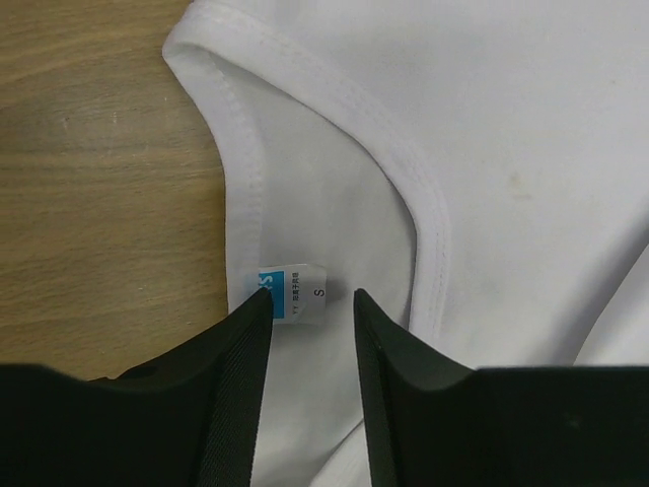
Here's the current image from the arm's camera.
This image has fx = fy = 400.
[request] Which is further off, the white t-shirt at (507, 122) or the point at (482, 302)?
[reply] The point at (482, 302)
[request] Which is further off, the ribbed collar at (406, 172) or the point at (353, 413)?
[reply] The point at (353, 413)
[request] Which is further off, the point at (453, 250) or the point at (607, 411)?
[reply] The point at (453, 250)
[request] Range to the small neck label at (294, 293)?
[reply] 159 mm
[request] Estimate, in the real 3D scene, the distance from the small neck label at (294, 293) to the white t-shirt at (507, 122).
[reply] 106 mm
